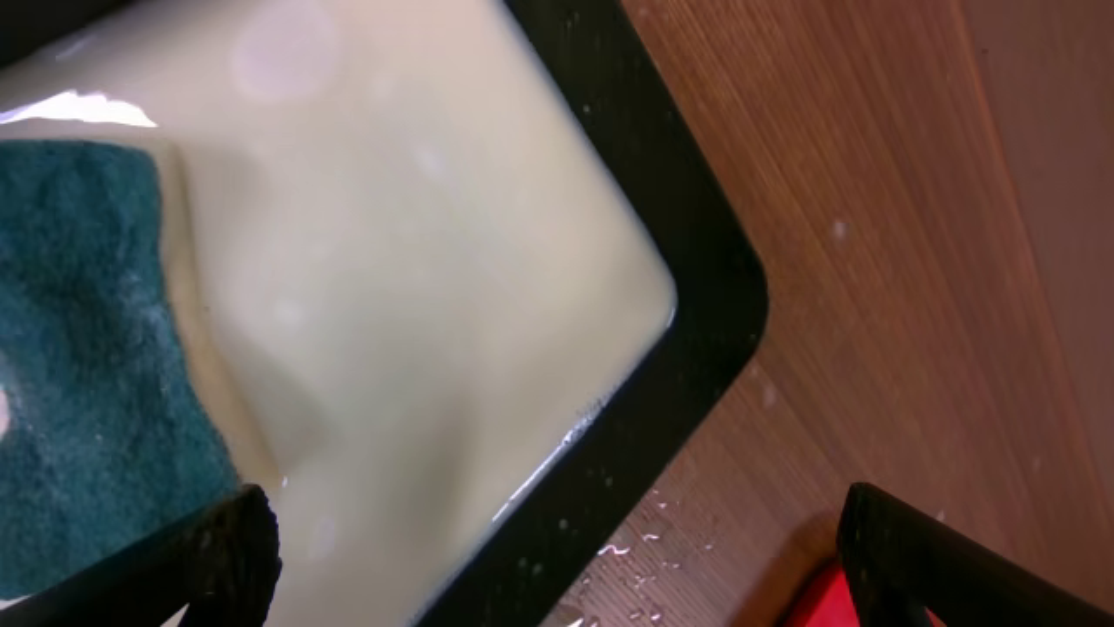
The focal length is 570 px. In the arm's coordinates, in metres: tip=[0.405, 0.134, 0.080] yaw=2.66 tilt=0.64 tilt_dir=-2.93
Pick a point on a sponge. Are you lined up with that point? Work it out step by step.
Sponge: at (114, 453)
Going straight down, the gripper lands at: (413, 409)
Offset right in the image ≈ -0.070 m
Offset up in the image ≈ 0.001 m
Image right, in the arm's axes = (cos(yaw), sin(yaw)) = (cos(2.66), sin(2.66)) = (-0.886, 0.463)
Image up, in the arm's axes = (-sin(yaw), cos(yaw)) = (-0.463, -0.886)
Move = offset right × image right + offset up × image up = -0.070 × (-0.886, 0.463) + 0.001 × (-0.463, -0.886) = (0.062, -0.033) m
Target = tip + move = (0.405, 0.134) + (0.062, -0.033) = (0.467, 0.101) m
Length of the move = √(0.062² + (-0.033)²) = 0.070 m
Lined up (within 0.02 m)? 0.070 ≥ 0.02, so no
